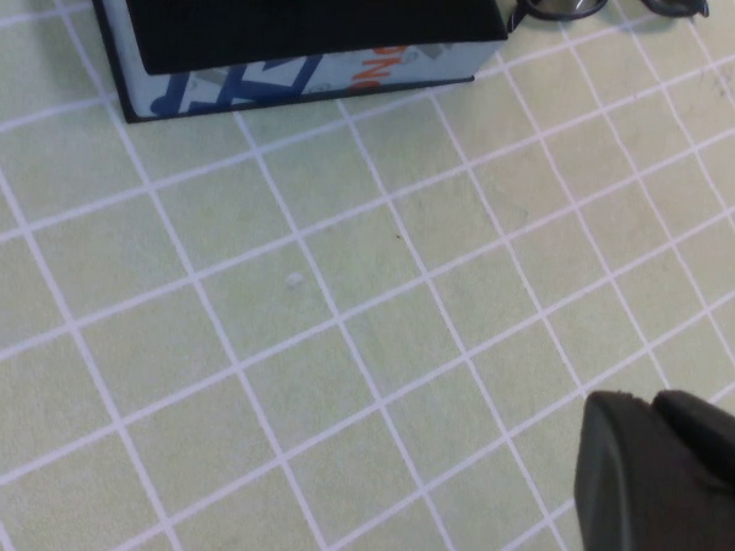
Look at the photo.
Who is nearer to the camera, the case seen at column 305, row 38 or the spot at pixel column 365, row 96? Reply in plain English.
Between the case seen at column 305, row 38 and the spot at pixel column 365, row 96, the one more in the foreground is the case seen at column 305, row 38.
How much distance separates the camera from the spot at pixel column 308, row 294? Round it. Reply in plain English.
The spot at pixel column 308, row 294 lies at roughly 31 cm from the camera.
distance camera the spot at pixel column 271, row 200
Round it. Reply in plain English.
The camera sees the spot at pixel column 271, row 200 at a depth of 31 cm.
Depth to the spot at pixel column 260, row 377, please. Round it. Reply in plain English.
The spot at pixel column 260, row 377 is at a depth of 29 cm.
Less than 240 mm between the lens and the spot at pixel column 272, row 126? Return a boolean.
False
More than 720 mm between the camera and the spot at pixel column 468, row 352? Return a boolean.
False
